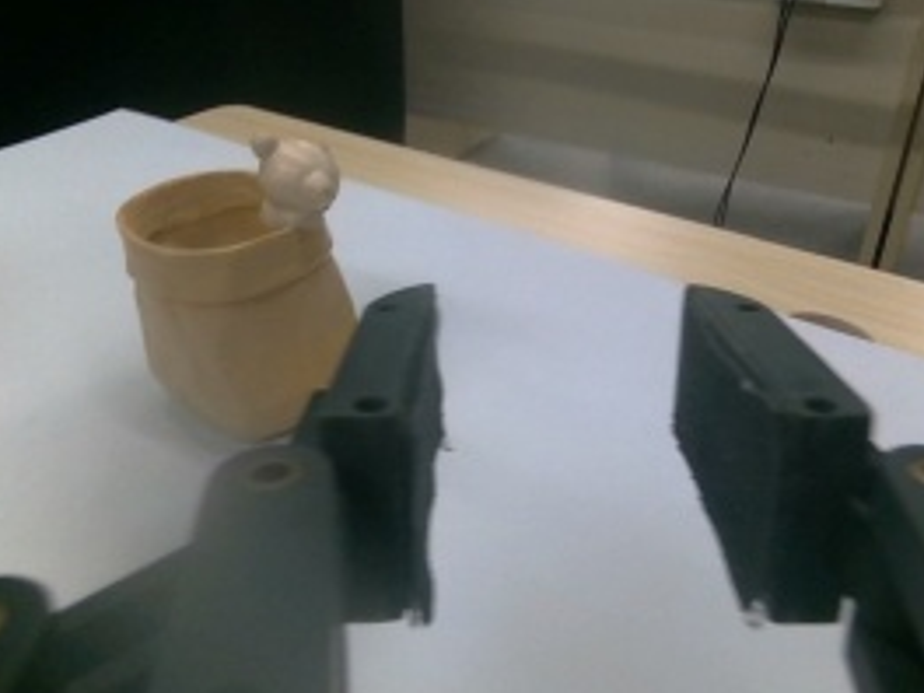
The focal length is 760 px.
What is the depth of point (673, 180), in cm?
157.6
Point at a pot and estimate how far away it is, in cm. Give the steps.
Pixel: (232, 309)
Endpoints: (141, 318), (339, 274)
Apparent size = √((339 - 141)² + (318 - 274)²) = 203 px
True size ≈ 7.1 cm
Depth = focal length × true size / apparent size = 760 × 7.1 / 203 = 26.6 cm
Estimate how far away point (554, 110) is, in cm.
166.0
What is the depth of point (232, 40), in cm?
112.2
